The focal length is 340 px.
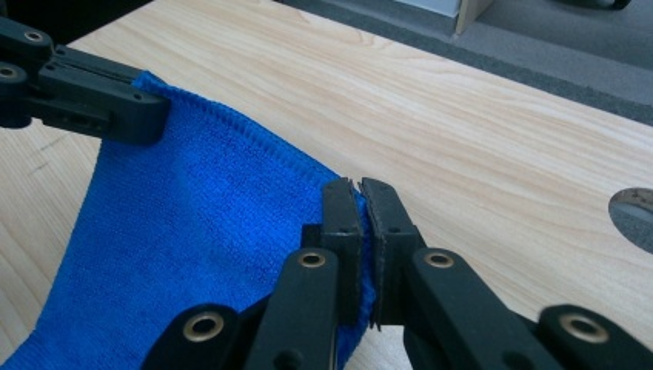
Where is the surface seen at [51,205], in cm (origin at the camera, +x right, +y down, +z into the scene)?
(-20.3, 1.5, 24.5)

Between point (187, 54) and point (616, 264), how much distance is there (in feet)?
1.296

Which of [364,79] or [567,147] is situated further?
[364,79]

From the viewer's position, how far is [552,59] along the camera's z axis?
3.941ft

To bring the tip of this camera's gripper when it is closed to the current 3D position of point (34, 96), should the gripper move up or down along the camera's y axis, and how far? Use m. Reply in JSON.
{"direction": "up", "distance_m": 0.038}

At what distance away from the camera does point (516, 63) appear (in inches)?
47.46

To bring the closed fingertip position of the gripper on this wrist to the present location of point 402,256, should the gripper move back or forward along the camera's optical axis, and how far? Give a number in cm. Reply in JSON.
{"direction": "back", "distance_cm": 3.5}

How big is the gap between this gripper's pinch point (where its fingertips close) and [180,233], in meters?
0.063

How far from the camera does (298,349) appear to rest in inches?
1.91

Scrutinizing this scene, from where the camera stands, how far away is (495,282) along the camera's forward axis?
187mm

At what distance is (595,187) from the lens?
0.713 ft

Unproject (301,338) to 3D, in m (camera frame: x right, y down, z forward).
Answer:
(-0.004, 0.023, 0.050)

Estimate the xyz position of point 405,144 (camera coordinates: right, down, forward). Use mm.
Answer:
(61, -31, 253)

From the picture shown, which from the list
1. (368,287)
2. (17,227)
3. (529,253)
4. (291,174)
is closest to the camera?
(368,287)

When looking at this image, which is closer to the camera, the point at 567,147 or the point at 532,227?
the point at 532,227

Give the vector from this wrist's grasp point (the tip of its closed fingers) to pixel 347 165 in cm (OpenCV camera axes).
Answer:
(0.7, -2.3, 13.3)

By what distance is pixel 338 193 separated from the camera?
0.095 m

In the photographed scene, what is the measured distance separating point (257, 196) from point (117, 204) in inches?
2.58

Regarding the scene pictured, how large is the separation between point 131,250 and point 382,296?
101 millimetres

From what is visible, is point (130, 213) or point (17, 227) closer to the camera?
point (130, 213)

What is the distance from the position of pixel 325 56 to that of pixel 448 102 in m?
0.128

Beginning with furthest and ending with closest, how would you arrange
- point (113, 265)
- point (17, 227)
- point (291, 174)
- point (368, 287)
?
point (17, 227), point (113, 265), point (291, 174), point (368, 287)

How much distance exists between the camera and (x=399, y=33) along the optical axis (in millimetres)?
1392

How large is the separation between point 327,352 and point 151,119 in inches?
4.50

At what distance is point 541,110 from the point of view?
262mm

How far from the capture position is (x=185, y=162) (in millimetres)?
124

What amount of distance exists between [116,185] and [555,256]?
23.2cm
